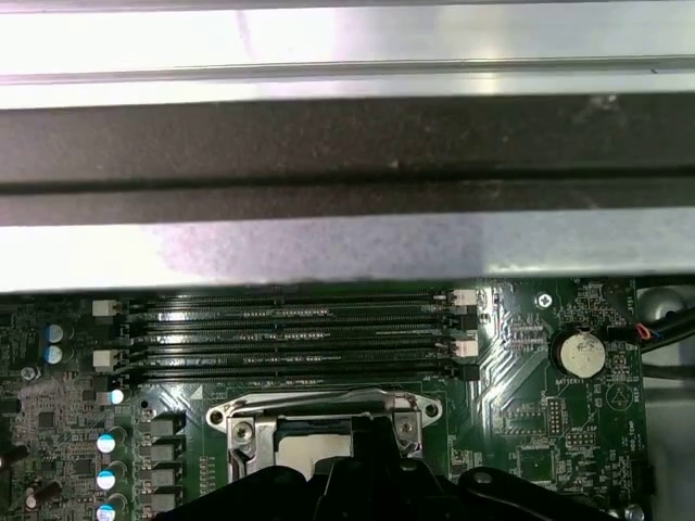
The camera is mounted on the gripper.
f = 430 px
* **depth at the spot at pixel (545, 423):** 189 mm
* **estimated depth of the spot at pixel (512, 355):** 191 mm
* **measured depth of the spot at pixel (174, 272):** 43 mm
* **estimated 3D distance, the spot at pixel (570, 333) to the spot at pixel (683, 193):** 161 mm
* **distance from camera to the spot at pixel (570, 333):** 187 mm
